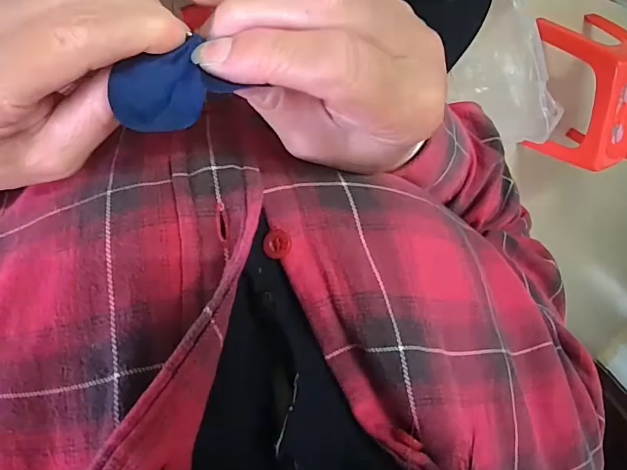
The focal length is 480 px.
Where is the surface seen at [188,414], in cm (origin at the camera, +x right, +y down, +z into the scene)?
(-3.1, 5.1, 12.5)

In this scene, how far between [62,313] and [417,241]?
0.14m

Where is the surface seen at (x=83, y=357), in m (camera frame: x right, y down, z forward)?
(-0.070, 0.042, 0.138)

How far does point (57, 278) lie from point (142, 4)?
96 millimetres

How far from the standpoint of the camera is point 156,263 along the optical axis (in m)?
0.15

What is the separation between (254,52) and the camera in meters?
0.13

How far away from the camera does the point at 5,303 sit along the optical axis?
140mm

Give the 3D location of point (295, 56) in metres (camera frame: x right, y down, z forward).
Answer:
(-0.004, -0.050, 0.128)

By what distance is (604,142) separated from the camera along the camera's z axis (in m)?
1.05

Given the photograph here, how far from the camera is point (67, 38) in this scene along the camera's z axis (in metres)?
0.11

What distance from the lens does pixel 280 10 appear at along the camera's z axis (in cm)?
13.1

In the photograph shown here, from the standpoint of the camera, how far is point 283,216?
7.35 inches

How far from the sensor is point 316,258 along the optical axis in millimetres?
181

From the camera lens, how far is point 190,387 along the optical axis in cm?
12.7
